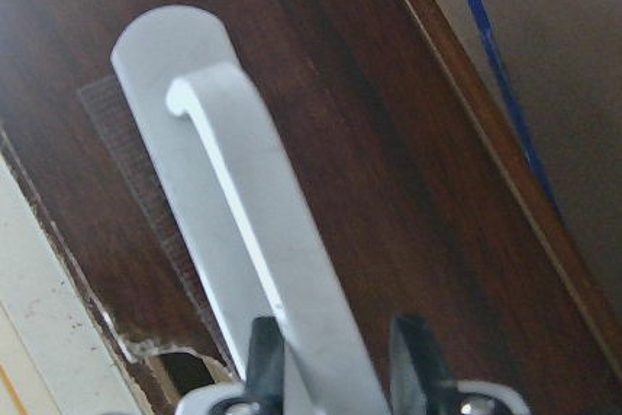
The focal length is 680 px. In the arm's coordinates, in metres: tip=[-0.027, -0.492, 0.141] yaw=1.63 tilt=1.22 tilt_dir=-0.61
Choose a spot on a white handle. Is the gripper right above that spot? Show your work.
White handle: pixel (250, 196)
Going straight down, the gripper lands: right of the image
Offset right in the image: about -0.027 m
Offset up in the image: about 0.033 m
Image right, in the arm's axes = (cos(yaw), sin(yaw)) = (cos(1.63), sin(1.63)) = (-0.059, 0.998)
Image up, in the arm's axes = (-sin(yaw), cos(yaw)) = (-0.998, -0.059)
Move = offset right * image right + offset up * image up = -0.027 * (-0.059, 0.998) + 0.033 * (-0.998, -0.059) = (-0.031, -0.029) m
Goal = tip + move = (-0.027, -0.492) + (-0.031, -0.029) = (-0.058, -0.521) m
Length of the move = sqrt((-0.031)^2 + (-0.029)^2) = 0.042 m
Lined up (within 0.02 m)? 0.042 >= 0.02, so no
